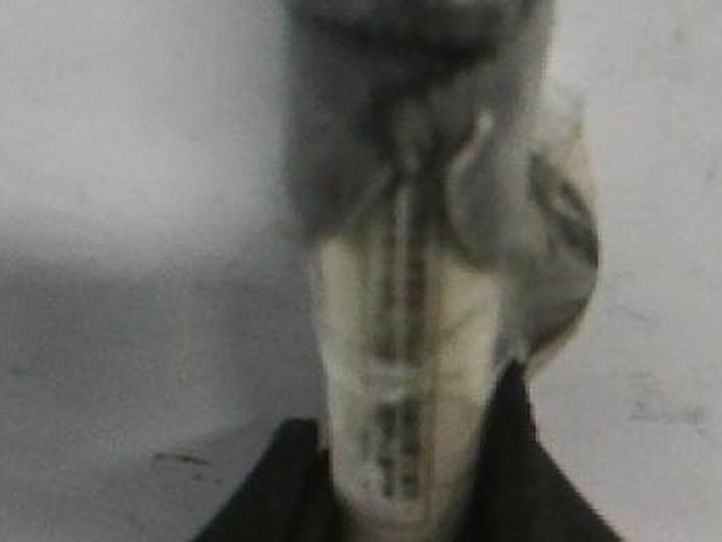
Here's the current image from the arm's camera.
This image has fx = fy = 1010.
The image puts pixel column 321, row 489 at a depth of 10.6 centimeters.
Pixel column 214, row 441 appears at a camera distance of 12.9 centimeters.
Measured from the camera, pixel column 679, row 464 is 12.0 centimeters away.
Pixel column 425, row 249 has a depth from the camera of 8.8 centimeters.
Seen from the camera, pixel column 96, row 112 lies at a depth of 10.8 centimeters.
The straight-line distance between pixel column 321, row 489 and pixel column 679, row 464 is 4.4 centimeters.
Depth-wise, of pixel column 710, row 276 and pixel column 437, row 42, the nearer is pixel column 437, row 42.
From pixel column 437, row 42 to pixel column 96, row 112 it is 4.5 centimeters.
